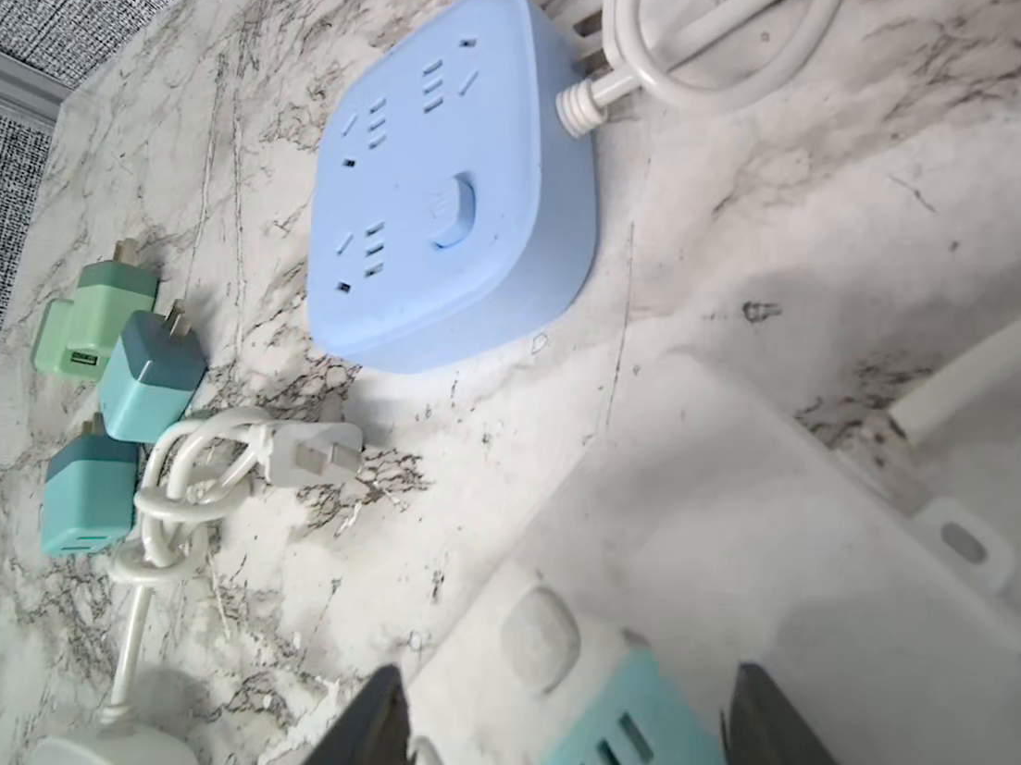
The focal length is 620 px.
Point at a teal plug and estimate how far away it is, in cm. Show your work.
Location: (152, 378)
Edges: (112, 353), (193, 392)
Span in pixels = sqrt((193 - 112)**2 + (392 - 353)**2) = 90 px
Real span ~ 4.0 cm
Depth = focal length * real span / span in pixels = 620 * 4.0 / 90 = 27.6 cm
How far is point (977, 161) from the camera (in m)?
0.12
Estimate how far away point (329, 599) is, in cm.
20.9
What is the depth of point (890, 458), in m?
0.12
